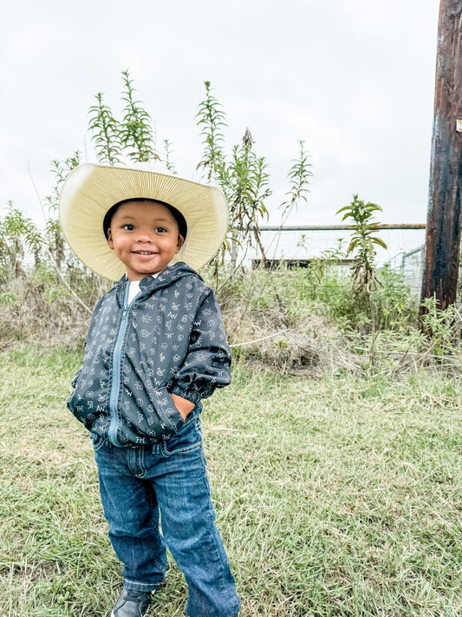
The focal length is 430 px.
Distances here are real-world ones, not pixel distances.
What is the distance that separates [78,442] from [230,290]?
2.29 m

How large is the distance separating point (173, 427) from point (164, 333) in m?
0.28

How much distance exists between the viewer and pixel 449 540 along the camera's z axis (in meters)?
1.74

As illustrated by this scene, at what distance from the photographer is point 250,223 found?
162 inches

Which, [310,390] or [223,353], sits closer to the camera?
[223,353]

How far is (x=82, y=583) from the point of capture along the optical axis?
155cm

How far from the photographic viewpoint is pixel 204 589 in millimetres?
1274

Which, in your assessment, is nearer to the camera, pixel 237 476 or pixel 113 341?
pixel 113 341

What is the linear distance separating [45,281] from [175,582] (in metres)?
4.44

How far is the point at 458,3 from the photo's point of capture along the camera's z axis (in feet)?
13.0

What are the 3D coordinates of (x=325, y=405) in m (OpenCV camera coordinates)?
(0.70, 0.72, 3.17)

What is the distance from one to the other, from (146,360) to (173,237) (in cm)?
45

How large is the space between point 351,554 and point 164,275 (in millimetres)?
1298

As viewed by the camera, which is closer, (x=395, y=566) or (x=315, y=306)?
(x=395, y=566)

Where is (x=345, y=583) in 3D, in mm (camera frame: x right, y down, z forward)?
(413, 992, 1548)

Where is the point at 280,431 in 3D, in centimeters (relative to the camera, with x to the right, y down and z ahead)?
(32, 79, 276)

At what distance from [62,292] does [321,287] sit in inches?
115

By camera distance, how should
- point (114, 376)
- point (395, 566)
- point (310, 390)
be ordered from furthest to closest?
point (310, 390), point (395, 566), point (114, 376)

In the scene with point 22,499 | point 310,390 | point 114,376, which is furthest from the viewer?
point 310,390

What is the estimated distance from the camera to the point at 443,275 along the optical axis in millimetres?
4109

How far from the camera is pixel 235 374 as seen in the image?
149 inches

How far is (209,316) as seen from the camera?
1.37 m

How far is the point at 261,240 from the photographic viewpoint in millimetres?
4324
